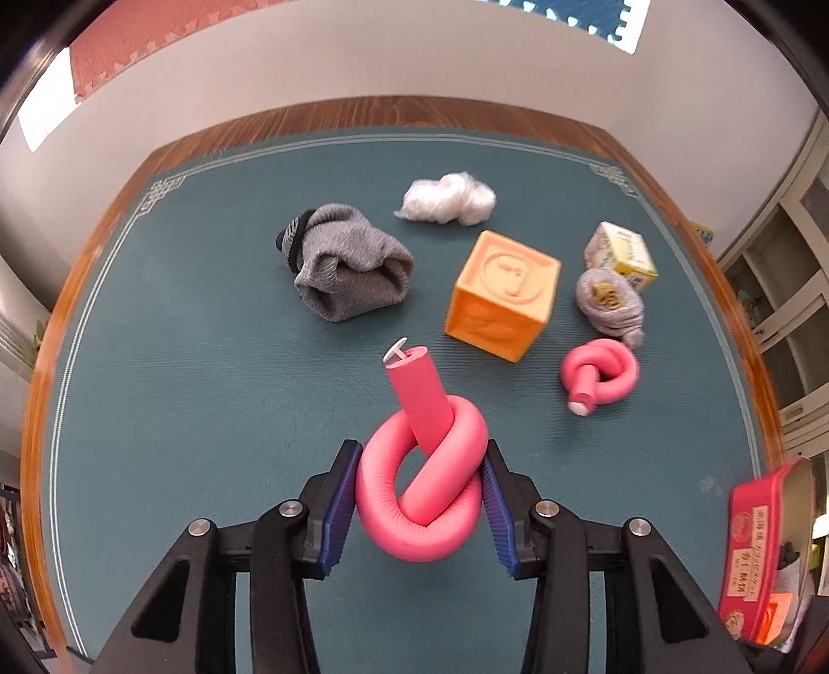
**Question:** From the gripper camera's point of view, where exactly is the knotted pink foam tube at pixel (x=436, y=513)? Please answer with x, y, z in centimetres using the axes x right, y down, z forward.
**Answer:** 0.6, 4.8, 9.5

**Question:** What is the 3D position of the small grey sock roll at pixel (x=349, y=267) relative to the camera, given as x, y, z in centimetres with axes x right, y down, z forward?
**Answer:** -4.1, -5.7, 18.0

